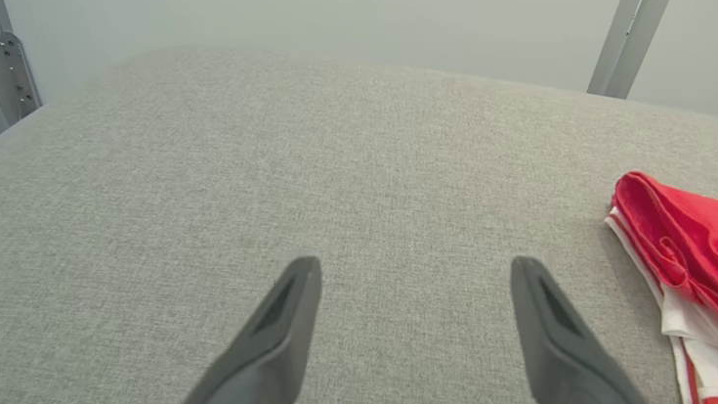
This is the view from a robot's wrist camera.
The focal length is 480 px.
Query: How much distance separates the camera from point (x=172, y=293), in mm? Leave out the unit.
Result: 223
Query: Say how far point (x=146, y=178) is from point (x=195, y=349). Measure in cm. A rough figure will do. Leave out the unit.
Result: 13
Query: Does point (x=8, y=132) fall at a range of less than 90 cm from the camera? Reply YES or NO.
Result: YES
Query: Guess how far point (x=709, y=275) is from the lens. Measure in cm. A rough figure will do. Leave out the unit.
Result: 20
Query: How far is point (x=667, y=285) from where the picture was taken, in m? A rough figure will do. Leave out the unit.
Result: 0.22
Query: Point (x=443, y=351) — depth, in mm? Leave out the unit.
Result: 204
